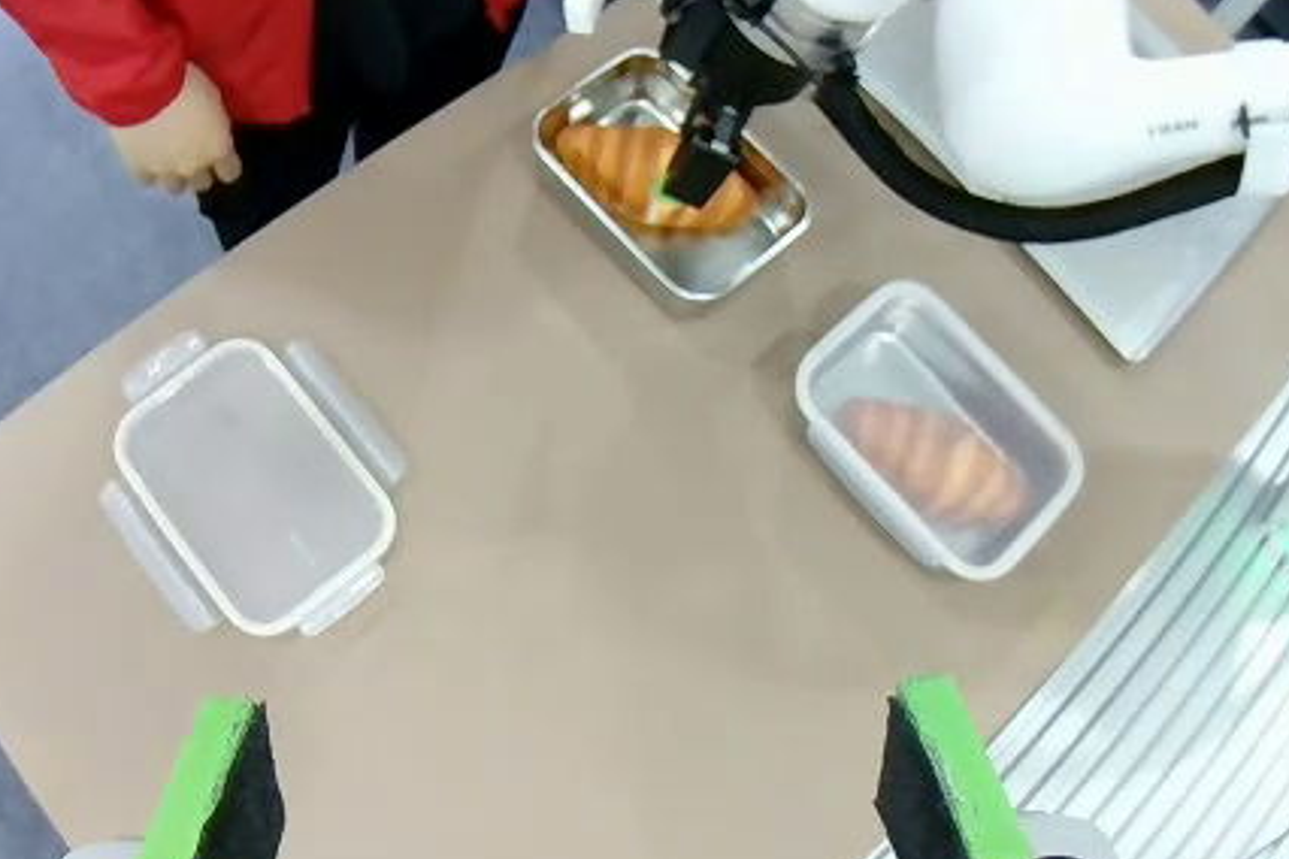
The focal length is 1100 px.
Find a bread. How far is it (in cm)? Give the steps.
Position in the image: (618, 161)
Edge pixels: (652, 227), (660, 128)
Apparent span = √((660 - 652)² + (227 - 128)²) = 99 px
True span ≈ 7.3 cm
Depth = focal length · true span / apparent span = 1100 · 7.3 / 99 = 81.1 cm
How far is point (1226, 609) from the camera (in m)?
0.873
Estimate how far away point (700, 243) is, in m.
0.780
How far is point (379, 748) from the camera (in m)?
0.659
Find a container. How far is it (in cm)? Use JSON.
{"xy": [900, 349], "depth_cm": 76.4}
